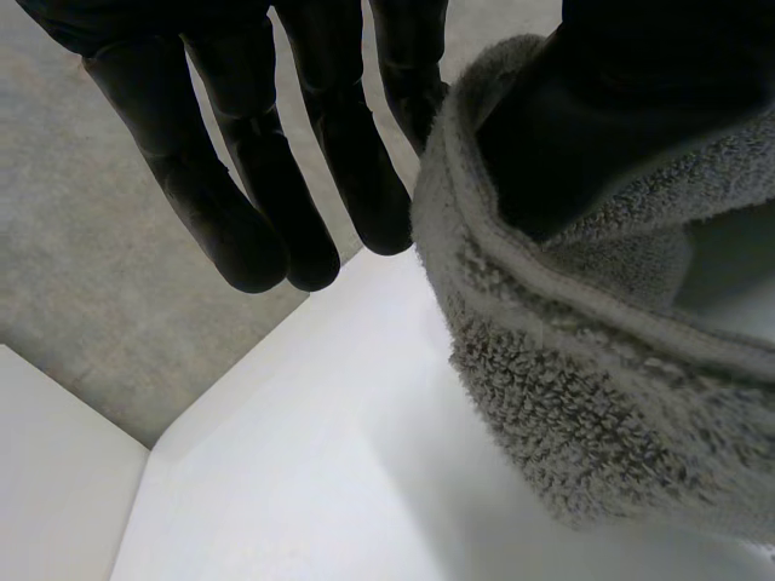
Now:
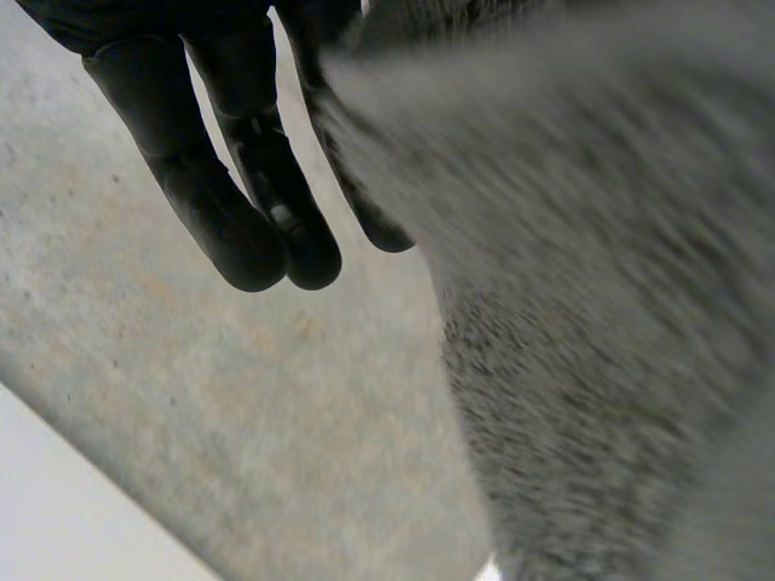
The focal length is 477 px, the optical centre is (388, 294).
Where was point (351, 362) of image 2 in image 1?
hidden
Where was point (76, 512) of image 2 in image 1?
out of view
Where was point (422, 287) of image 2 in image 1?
hidden
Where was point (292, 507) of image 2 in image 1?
[64, 264]
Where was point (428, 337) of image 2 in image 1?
hidden
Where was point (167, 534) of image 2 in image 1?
out of view
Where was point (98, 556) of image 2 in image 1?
out of view
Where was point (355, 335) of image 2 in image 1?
hidden
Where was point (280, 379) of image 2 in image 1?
[48, 125]
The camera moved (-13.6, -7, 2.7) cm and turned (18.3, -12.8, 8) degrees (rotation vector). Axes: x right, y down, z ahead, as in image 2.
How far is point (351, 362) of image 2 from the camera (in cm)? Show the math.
Same point in image 1: hidden, so can't triangulate
Estimated depth ≈ 66.4 cm
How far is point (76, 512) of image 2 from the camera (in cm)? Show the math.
Same point in image 1: out of view, so can't triangulate
Estimated depth ≈ 59.8 cm
